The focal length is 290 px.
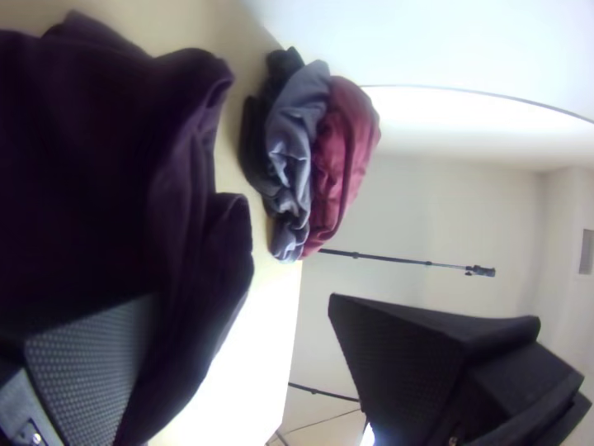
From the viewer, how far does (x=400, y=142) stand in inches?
51.69

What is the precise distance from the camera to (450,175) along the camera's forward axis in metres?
1.414

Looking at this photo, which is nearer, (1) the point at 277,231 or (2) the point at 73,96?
(2) the point at 73,96

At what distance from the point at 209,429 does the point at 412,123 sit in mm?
1146

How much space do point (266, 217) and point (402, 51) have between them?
519 millimetres

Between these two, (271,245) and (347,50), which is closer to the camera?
(271,245)

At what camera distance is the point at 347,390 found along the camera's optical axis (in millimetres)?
1386

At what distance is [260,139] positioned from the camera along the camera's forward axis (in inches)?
11.66

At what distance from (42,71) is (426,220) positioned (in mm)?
1624

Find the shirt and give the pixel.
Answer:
(33,165)

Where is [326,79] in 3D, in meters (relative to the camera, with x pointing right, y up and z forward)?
(0.045, 0.187, 0.341)

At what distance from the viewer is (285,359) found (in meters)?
0.519

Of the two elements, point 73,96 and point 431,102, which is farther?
point 431,102

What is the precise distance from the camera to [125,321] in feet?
0.214

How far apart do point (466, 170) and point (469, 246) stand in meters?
0.421

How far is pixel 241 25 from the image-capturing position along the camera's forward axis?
28.3 centimetres

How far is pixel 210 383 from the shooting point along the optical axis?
0.930 ft

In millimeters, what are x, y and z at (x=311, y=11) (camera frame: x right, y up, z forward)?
(49, 404, 441)
